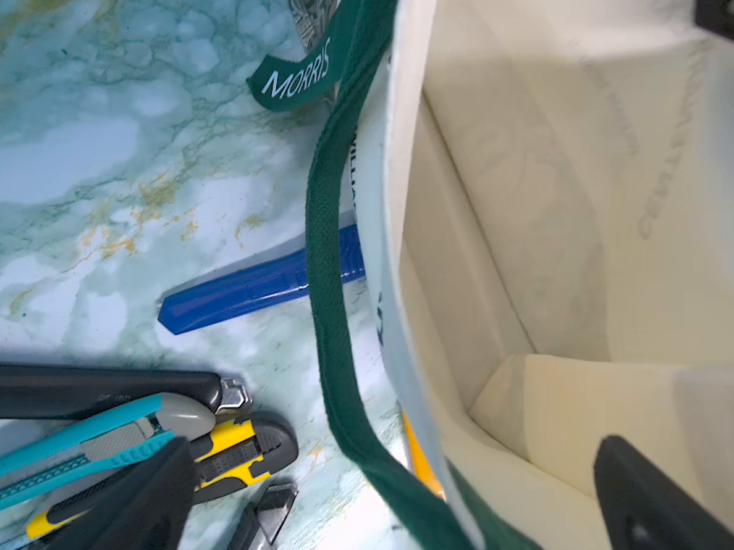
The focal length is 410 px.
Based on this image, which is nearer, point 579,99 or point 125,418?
point 579,99

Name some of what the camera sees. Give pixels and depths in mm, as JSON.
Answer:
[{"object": "blue knife", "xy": [237, 287], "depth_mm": 277}]

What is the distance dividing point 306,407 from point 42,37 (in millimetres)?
273

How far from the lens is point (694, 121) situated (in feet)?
0.632

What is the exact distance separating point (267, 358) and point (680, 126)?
27.1cm

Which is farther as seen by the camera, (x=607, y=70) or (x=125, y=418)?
(x=125, y=418)

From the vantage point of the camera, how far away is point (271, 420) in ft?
0.898

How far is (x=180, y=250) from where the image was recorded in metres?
0.273

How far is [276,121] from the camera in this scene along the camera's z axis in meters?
0.284

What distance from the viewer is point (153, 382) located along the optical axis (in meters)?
0.257

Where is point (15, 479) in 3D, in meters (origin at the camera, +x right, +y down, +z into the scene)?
(-0.187, 0.100, 0.246)

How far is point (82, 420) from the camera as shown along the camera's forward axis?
255 mm

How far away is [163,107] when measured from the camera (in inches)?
10.50

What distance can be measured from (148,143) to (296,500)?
240mm

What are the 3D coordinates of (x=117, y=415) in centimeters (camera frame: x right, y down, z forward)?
(-13.5, 7.0, 24.4)

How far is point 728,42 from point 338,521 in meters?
0.346

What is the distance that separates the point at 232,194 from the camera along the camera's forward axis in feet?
0.916

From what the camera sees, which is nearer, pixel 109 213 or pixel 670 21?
pixel 670 21
